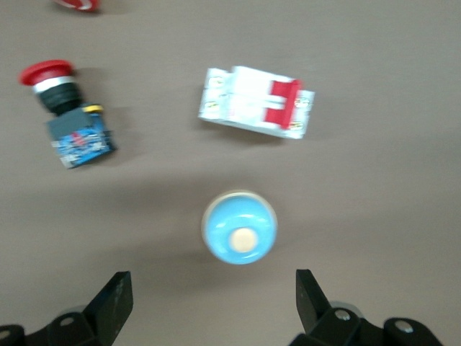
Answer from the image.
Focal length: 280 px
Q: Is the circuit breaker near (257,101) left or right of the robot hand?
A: The circuit breaker near (257,101)? right.
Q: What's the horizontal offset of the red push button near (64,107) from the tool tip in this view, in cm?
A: For the red push button near (64,107): 11.5 cm left.
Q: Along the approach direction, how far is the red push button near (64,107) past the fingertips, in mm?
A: Roughly 59 mm ahead of the tips.
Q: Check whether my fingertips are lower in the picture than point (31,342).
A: No.
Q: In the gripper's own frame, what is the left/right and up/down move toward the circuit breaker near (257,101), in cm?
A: In the gripper's own frame, pointing the fingers straight at the circuit breaker near (257,101) calls for a shift of 2.7 cm right and 10.3 cm up.
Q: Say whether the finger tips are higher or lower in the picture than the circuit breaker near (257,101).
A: The finger tips are lower in the picture.
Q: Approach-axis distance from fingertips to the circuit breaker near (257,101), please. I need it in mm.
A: It's 26 mm.
